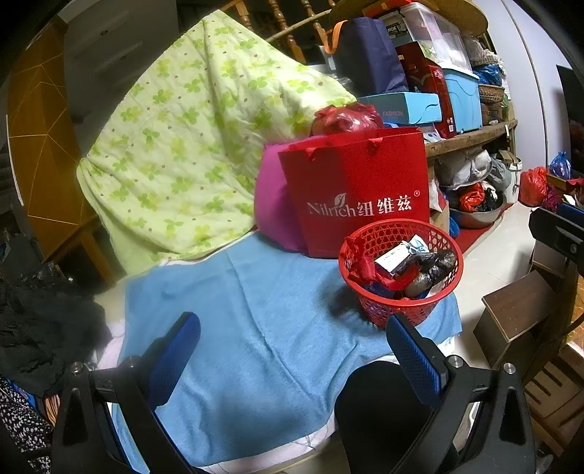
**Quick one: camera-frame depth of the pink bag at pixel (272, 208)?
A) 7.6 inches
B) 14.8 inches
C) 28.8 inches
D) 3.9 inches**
C)

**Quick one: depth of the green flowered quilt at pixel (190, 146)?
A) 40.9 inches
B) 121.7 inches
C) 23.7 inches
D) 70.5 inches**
A)

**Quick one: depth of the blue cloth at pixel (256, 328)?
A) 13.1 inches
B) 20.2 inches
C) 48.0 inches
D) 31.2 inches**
B)

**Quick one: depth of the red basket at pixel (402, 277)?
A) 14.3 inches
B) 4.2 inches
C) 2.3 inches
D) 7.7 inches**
A)

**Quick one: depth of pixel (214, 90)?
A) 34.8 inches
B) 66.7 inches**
A)

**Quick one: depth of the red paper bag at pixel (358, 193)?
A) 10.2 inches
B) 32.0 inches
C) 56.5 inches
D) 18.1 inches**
D)

